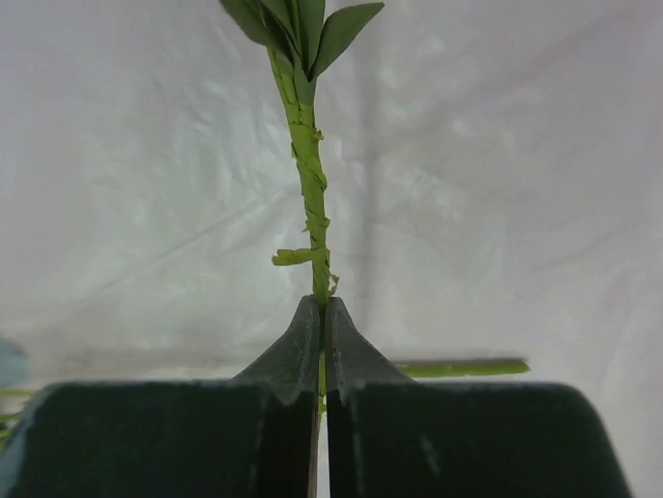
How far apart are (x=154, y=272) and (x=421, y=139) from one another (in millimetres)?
138

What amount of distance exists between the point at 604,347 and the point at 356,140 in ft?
0.546

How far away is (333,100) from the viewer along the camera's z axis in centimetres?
17.2

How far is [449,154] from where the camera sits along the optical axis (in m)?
0.179

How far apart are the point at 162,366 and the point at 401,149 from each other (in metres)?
0.161

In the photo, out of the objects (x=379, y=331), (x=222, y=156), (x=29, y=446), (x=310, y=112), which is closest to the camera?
(x=29, y=446)

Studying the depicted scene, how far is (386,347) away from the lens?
0.206 meters

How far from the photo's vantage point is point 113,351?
206mm

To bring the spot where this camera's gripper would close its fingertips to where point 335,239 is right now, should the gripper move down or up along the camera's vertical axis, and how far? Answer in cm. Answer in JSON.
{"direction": "up", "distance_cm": 2.6}

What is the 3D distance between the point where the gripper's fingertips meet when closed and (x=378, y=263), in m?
0.053

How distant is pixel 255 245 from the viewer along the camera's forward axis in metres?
0.190

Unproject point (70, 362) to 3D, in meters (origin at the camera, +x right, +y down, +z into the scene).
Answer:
(-0.134, 0.058, 0.208)

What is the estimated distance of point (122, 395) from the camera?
3.3 centimetres

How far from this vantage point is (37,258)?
0.630 ft

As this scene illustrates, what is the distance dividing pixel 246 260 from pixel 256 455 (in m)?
0.163

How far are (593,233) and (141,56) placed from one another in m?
0.217

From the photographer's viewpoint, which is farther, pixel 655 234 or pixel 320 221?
pixel 655 234

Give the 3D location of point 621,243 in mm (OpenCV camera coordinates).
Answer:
(140, -3, 192)

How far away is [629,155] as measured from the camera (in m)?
0.180

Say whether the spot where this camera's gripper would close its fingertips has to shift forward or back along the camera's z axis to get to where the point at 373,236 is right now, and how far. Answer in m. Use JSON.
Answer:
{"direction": "forward", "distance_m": 0.040}

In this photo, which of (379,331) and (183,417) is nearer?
(183,417)

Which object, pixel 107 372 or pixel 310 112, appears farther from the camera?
pixel 107 372

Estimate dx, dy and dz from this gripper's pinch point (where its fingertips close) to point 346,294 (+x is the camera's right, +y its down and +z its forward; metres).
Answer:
(0.010, 0.001, 0.048)

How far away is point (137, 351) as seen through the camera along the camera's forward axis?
0.206m

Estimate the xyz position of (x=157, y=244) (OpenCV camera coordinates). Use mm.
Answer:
(-81, -3, 190)

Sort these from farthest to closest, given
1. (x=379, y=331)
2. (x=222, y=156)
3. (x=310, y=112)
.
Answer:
(x=379, y=331), (x=222, y=156), (x=310, y=112)

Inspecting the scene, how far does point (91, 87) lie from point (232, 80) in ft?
0.198
